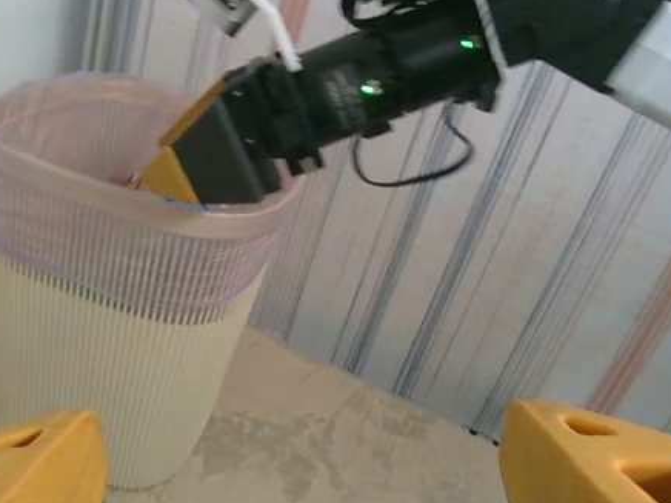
Looking at this photo, what's the depth of the surface at (x=456, y=239)? Answer in cm.
Answer: Approximately 75.7 cm.
Would you say the surface at (x=271, y=139) is behind the surface at (x=240, y=356), depth-wise, from the camera's view? Write 1 for yes and 0 for no.
Answer: 0
I want to know how far the surface at (x=90, y=68) is from the camera. Answer in cm.
Answer: Approximately 80.7 cm.
I'm trying to figure out how much farther back the surface at (x=491, y=293) is than the surface at (x=594, y=62). Any idea? Answer in cm.
Answer: Approximately 45.9 cm.
Check whether the distance from the camera to the surface at (x=513, y=382) is below 52 cm. Write 1 for yes and 0 for no.
Answer: 0
Please give distance of the surface at (x=594, y=62) from the surface at (x=456, y=239). Answer in cm.
Answer: Approximately 45.5 cm.
What is the Euclidean distance between the surface at (x=90, y=68) and the surface at (x=513, y=382)? Answer in cm.
Answer: Approximately 71.3 cm.
